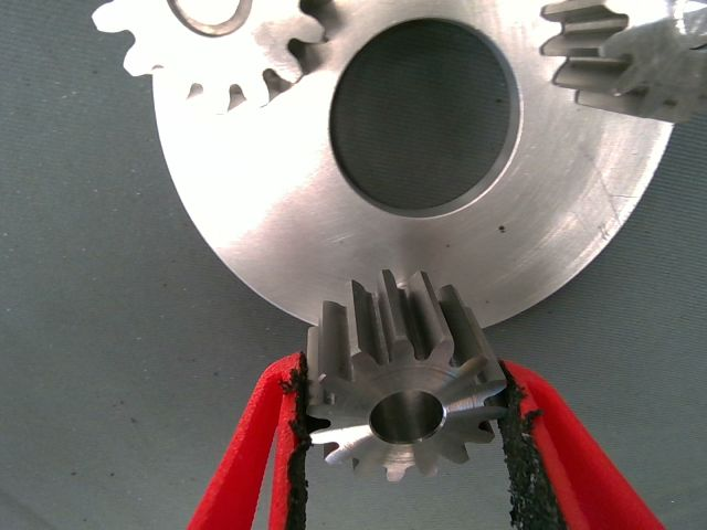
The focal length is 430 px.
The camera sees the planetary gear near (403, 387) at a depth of 0.083 m.
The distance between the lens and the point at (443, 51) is 0.109 m.
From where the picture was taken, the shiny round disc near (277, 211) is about 0.119 m away.
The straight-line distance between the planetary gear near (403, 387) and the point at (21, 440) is 0.157 m.
